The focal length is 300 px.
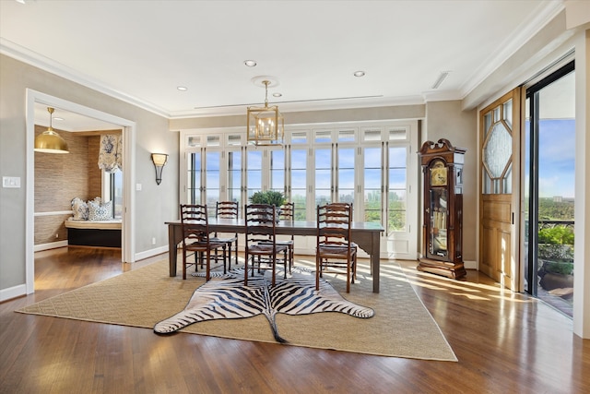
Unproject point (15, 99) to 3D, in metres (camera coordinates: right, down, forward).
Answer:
(-3.16, -1.10, 3.44)

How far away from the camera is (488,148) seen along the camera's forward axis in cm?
452

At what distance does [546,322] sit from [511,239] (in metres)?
1.20

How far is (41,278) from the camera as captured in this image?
4.25 m

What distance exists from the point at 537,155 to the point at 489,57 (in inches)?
50.6

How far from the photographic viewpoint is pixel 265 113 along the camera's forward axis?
567cm

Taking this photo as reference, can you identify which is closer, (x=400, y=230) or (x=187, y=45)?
(x=187, y=45)

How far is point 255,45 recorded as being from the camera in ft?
11.1

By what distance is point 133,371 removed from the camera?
6.57 ft

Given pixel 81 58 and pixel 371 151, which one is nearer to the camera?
pixel 81 58

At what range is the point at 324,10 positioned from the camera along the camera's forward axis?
107 inches

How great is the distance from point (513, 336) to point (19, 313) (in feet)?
14.8

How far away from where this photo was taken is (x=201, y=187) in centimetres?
645

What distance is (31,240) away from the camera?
144 inches

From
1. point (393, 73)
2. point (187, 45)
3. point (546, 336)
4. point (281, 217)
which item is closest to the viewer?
point (546, 336)

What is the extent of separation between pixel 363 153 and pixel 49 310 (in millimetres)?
4957

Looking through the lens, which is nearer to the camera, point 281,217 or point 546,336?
point 546,336

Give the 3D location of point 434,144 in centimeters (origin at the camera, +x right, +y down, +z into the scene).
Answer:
(209, -79, 456)

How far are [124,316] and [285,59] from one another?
330 centimetres

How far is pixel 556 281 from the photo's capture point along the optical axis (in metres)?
3.35

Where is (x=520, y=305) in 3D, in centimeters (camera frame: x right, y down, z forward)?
(239, 115, 323)

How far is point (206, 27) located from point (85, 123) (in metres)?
4.98

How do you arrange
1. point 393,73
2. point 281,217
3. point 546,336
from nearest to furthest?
point 546,336 < point 393,73 < point 281,217
